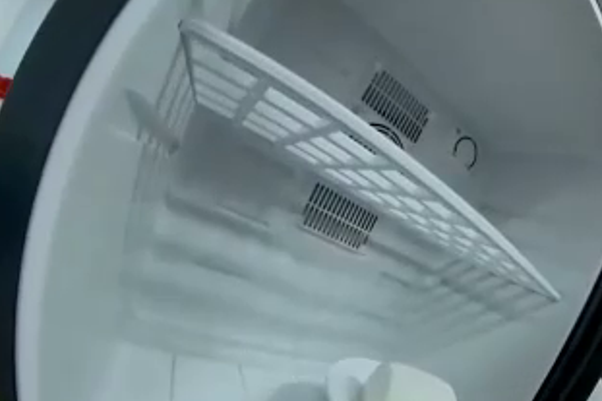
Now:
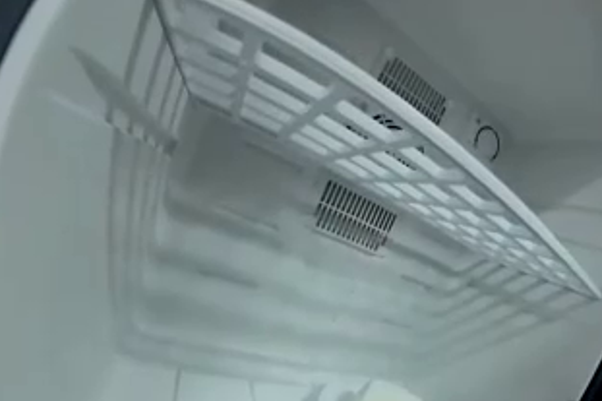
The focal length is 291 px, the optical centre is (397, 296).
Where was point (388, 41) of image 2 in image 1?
[377, 54]
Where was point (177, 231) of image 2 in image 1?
[176, 225]
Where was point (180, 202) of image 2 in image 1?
[180, 199]
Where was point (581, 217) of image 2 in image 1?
[546, 225]
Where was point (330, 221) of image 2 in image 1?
[316, 220]
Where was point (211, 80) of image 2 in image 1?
[220, 97]
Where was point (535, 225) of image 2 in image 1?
[497, 238]
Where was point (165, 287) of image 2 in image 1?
[162, 277]
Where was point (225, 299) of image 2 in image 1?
[218, 290]
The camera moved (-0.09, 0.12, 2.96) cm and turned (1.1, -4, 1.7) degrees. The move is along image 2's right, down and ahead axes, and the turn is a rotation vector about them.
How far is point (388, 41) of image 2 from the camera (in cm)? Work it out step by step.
Match in image 1: (377, 54)
Lens distortion: too large to triangulate
Depth by eye ≈ 24.3 cm
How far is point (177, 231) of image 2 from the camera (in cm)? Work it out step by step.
Match in image 1: (176, 225)
Lens distortion: too large to triangulate
Depth by eye ≈ 21.0 cm
